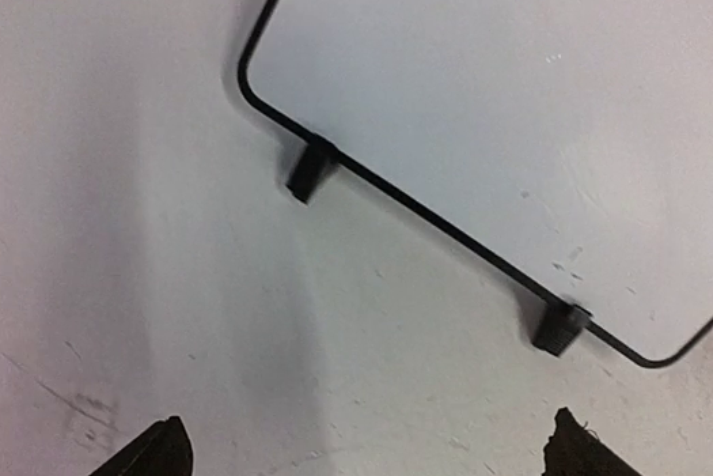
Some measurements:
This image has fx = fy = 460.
Query: the 3d offset from hand to the white whiteboard located at x=579, y=75 in hand frame
Result: Right 97 millimetres, up 62 millimetres, forward 141 millimetres
